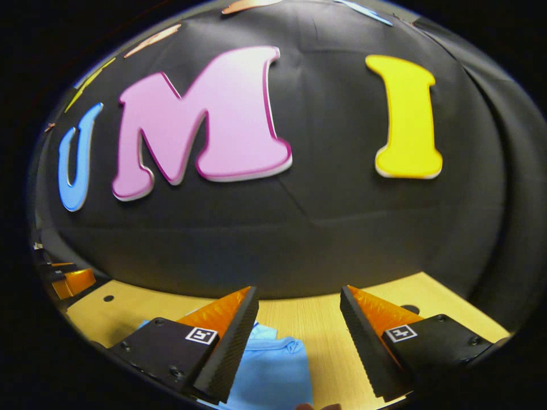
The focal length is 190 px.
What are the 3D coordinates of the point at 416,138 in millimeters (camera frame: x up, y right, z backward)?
(146, 260, -240)

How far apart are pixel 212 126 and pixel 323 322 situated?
44.8 cm

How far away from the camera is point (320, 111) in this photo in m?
0.245

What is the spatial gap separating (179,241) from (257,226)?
16.3cm

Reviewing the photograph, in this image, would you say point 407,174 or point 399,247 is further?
point 399,247

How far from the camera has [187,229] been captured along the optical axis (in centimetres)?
30.5

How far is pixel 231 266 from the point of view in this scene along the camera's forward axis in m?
0.336

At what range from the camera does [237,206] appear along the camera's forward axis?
0.952 ft

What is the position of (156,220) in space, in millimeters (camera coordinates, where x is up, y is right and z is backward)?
(-32, -229, -299)

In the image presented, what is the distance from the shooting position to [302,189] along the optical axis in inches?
11.06

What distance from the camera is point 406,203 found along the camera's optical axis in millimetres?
280

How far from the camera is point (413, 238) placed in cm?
30.4

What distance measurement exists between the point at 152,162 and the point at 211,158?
0.120 m

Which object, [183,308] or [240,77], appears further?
[183,308]

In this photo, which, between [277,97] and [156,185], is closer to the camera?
[277,97]

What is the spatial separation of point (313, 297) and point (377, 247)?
20.3 cm

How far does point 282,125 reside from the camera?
0.832 ft

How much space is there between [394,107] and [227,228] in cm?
39.0

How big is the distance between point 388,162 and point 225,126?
0.278 m

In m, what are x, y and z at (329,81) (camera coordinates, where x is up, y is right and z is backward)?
(0.238, 0.084, -0.226)

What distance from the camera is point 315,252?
12.54 inches
